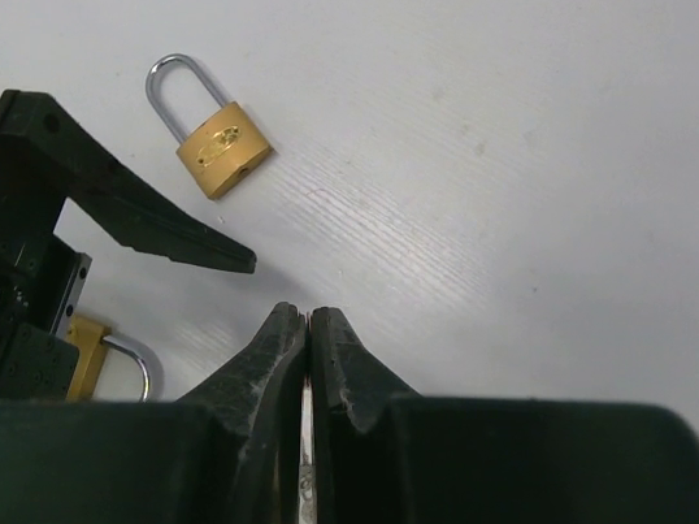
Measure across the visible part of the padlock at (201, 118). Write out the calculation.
Actual size ≈ 4.8 cm
Endpoints: (176, 138), (228, 99)
Size in the image = √((228 - 176)² + (138 - 99)²) = 65 px
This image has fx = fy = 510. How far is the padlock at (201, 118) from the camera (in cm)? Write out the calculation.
Distance = focal length × actual size / size in the image = 510 × 4.8 / 65 = 37.7 cm
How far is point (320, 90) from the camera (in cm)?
35.4
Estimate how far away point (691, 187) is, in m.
0.294
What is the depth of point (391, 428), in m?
0.036
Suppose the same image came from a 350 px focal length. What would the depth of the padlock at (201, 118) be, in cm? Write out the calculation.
Distance = focal length × actual size / size in the image = 350 × 4.8 / 65 = 25.8 cm
